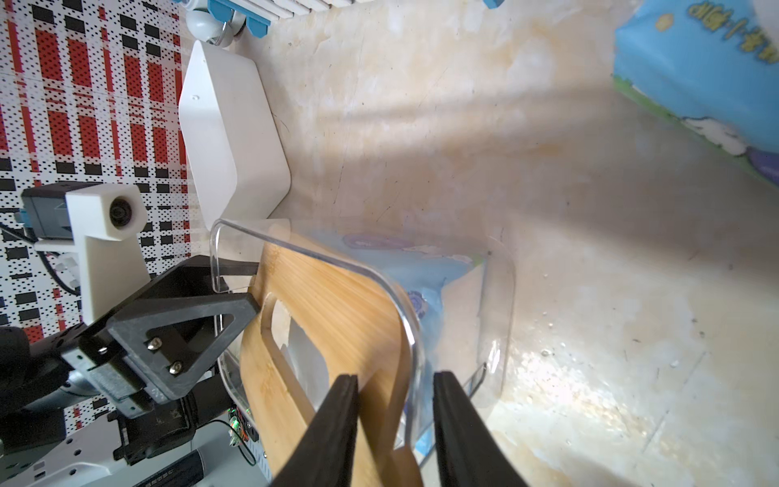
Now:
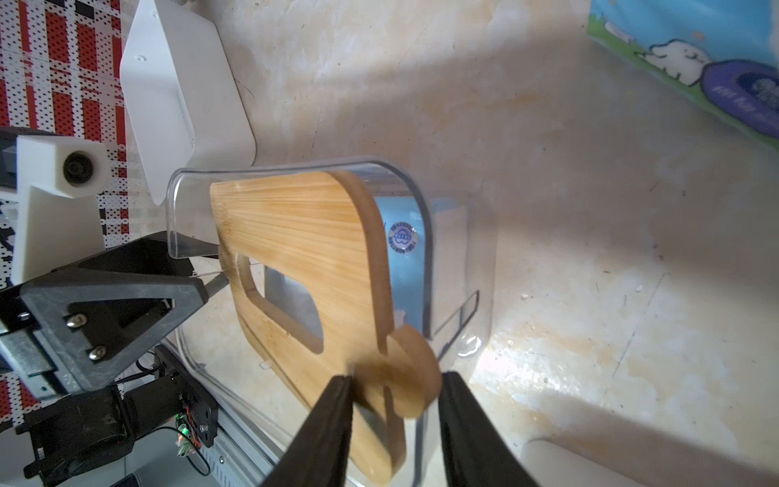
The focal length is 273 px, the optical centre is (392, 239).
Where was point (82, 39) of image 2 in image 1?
[152, 75]
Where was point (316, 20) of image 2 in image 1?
[342, 60]
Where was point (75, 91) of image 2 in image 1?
[147, 121]
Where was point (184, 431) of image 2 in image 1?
[234, 424]
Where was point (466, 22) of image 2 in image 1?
[486, 66]
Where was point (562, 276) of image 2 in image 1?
[586, 338]
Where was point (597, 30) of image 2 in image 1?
[623, 88]
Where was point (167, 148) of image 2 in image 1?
[217, 176]
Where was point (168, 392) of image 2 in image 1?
[220, 389]
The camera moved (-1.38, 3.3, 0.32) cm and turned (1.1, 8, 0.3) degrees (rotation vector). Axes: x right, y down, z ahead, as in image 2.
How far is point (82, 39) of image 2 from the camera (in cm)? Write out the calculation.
Same point in image 1: (152, 75)
Lens distortion: small, but non-square pixels can throw off triangulation
Estimated depth ≈ 48.3 cm
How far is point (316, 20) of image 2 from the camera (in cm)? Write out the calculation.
Same point in image 1: (342, 60)
Lens distortion: small, but non-square pixels can throw off triangulation
Estimated depth ≈ 23.9 cm
